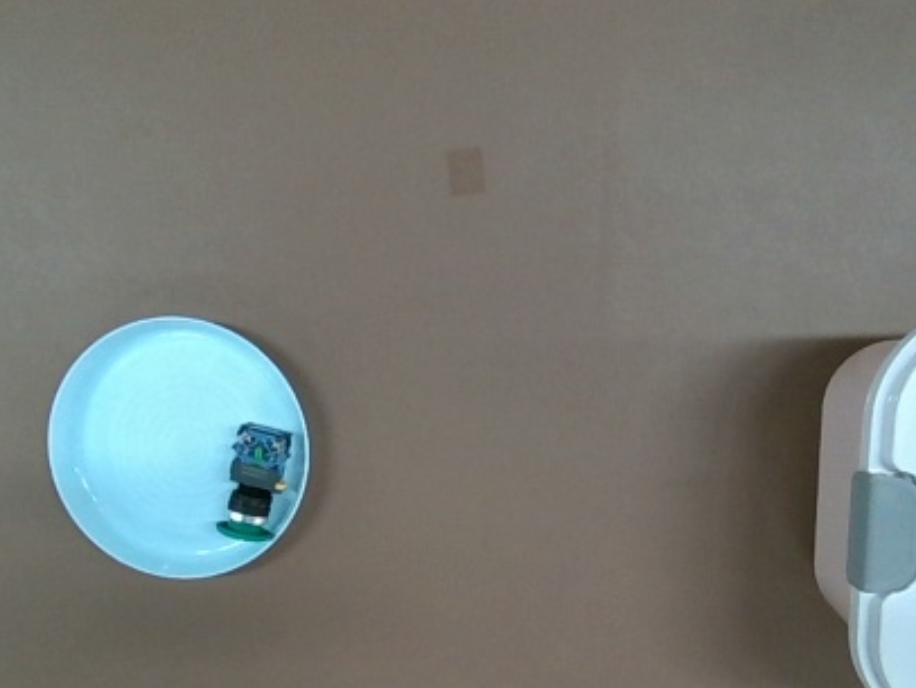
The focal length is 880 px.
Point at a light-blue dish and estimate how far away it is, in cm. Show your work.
Location: (147, 411)
Edges: (48, 447), (307, 447)
Apparent size = 307 - 48 = 259 px
Physical size ~ 18.2 cm
Depth = focal length * physical size / apparent size = 880 * 18.2 / 259 = 61.8 cm
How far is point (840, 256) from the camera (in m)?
0.580
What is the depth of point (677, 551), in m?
0.618
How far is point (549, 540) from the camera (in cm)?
62.1
